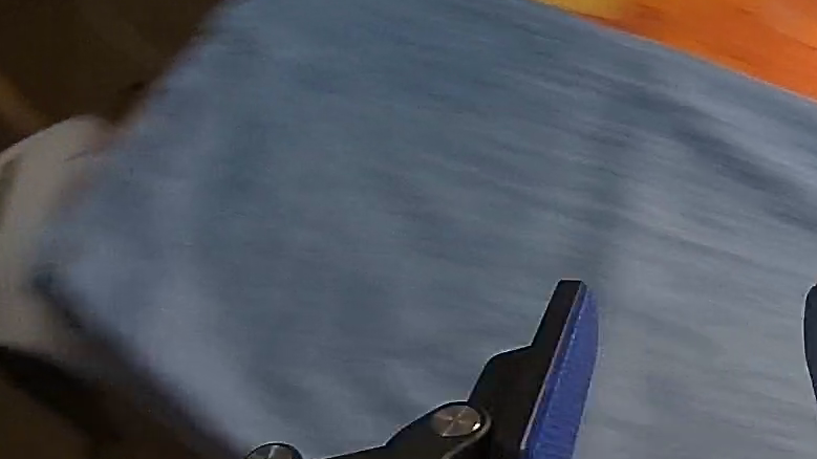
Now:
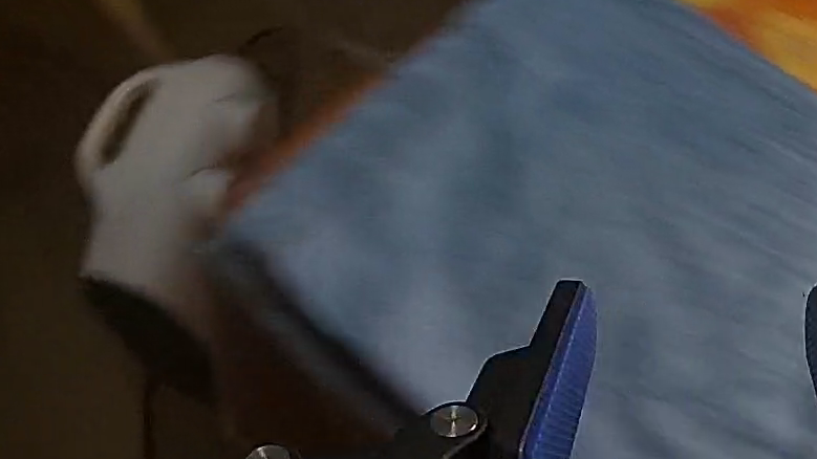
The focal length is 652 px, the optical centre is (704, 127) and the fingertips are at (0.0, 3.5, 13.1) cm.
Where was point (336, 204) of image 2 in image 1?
[107, 219]
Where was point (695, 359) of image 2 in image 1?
[428, 309]
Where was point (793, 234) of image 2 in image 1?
[539, 164]
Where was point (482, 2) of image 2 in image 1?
[235, 4]
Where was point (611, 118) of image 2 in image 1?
[355, 87]
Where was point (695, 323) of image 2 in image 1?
[430, 273]
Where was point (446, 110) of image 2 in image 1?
[202, 114]
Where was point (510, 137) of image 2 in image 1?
[257, 127]
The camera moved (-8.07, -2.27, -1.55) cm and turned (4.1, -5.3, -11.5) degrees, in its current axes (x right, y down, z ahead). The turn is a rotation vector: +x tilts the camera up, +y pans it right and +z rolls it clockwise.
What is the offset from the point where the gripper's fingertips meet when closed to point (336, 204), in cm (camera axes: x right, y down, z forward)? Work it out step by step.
Same point in image 1: (107, 219)
Lens distortion: too large to triangulate
Estimated depth ≈ 19.9 cm
Right of the camera ≈ -12.7 cm
Down from the camera ≈ 2.7 cm
From the fingertips = (right, down, depth) - fingertips = (-12.7, 2.7, 19.9) - (0.0, 3.5, 13.1) = (-12.7, -0.8, 6.8) cm
Between the fingers? no
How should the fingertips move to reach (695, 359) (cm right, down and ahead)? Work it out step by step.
Same point in image 1: (428, 309)
Lens distortion: too large to triangulate
Estimated depth ≈ 21.9 cm
Right of the camera ≈ -0.3 cm
Down from the camera ≈ 8.2 cm
From the fingertips = (right, down, depth) - fingertips = (-0.3, 8.2, 21.9) - (0.0, 3.5, 13.1) = (-0.3, 4.7, 8.8) cm
Between the fingers? no
